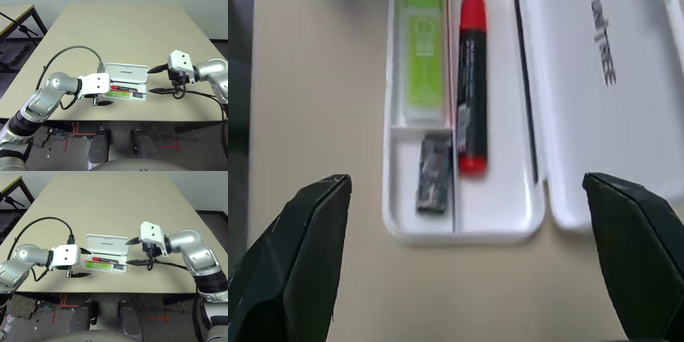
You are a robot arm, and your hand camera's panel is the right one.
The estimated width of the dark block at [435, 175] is 2 cm.
